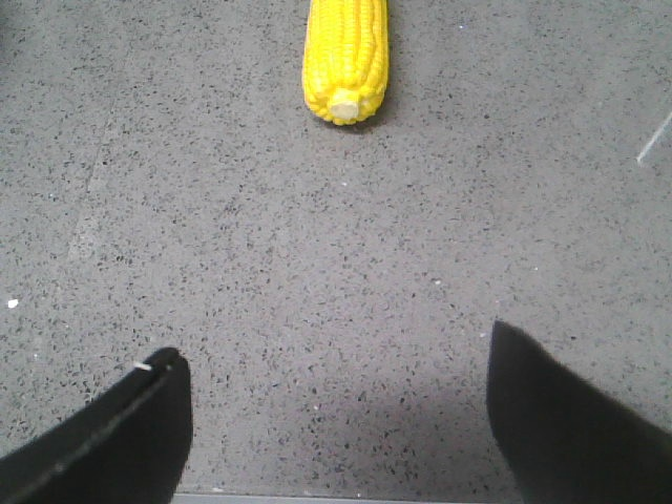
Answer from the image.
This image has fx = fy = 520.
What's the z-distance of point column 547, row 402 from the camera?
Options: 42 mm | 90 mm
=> 90 mm
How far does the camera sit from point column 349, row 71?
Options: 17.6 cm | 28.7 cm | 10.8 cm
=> 28.7 cm
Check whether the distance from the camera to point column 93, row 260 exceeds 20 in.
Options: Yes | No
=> No
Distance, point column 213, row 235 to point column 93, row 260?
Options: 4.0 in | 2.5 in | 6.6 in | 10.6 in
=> 2.5 in
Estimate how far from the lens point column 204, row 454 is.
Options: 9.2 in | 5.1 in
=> 9.2 in
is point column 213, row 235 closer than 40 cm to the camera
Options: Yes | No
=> Yes
